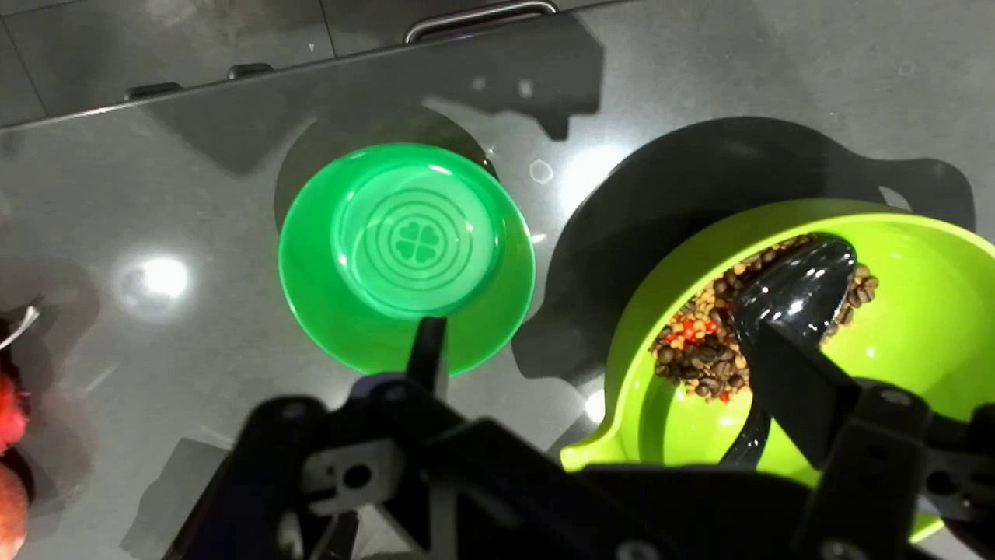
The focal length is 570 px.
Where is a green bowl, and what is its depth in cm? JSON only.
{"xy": [406, 243], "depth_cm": 30.8}
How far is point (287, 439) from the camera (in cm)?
9.8
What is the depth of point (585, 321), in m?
0.336
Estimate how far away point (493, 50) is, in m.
0.279
